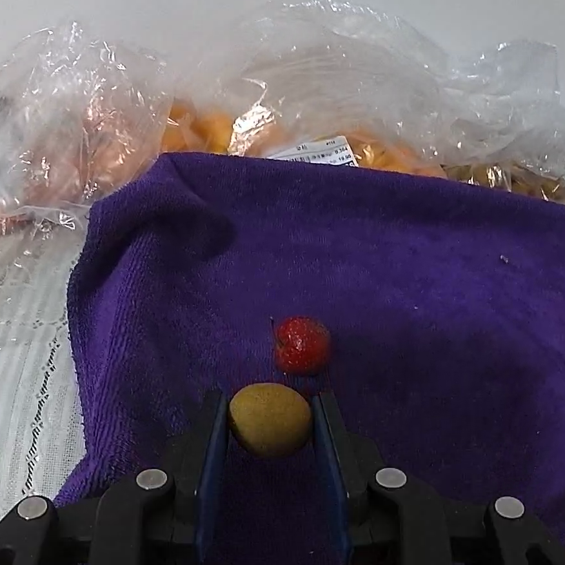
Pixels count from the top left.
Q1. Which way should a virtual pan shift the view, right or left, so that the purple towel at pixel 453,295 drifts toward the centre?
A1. right

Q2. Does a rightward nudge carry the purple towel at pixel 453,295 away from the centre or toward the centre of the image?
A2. away from the centre

